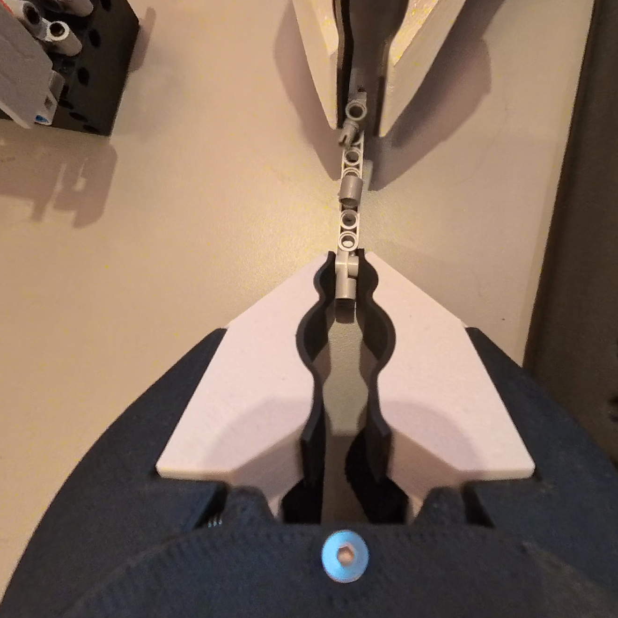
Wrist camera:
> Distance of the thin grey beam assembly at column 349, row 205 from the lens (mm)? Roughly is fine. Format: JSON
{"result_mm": 134}
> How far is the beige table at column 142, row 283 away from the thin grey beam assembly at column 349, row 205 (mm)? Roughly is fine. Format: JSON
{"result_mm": 88}
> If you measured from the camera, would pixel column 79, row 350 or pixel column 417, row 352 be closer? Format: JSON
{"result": "pixel column 417, row 352"}
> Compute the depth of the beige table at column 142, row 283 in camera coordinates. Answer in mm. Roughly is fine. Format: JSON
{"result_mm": 158}
